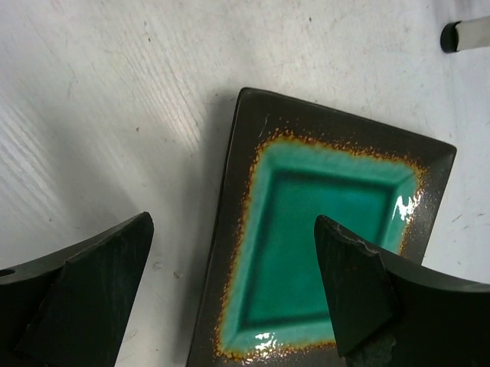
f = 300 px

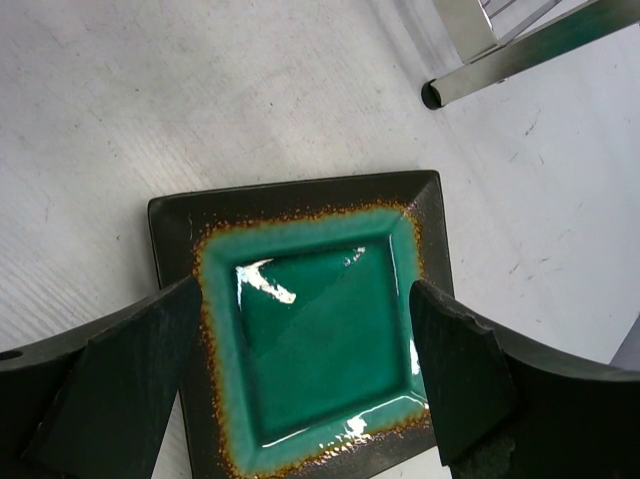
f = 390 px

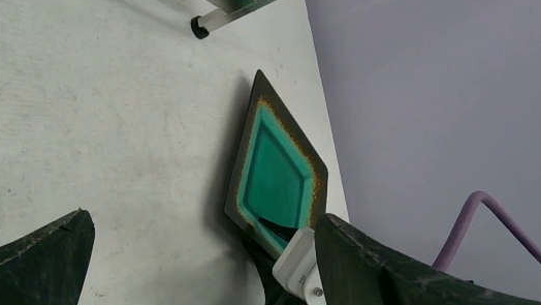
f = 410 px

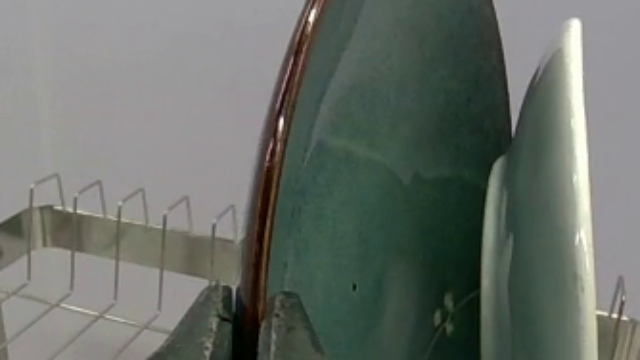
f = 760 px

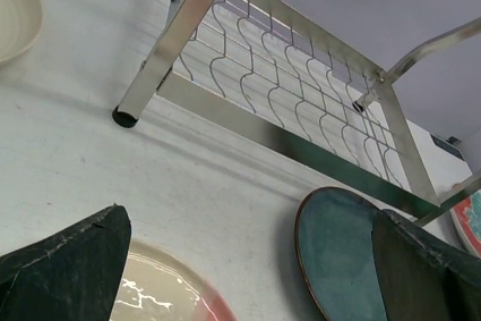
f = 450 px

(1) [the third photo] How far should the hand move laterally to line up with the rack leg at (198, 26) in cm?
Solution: 1.5 centimetres to the left
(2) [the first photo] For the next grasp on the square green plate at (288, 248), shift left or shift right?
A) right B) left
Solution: A) right
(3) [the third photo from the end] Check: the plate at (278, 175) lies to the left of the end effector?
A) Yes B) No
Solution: B) No
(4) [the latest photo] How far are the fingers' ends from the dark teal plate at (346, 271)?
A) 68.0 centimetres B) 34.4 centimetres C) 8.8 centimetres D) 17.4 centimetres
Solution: B) 34.4 centimetres
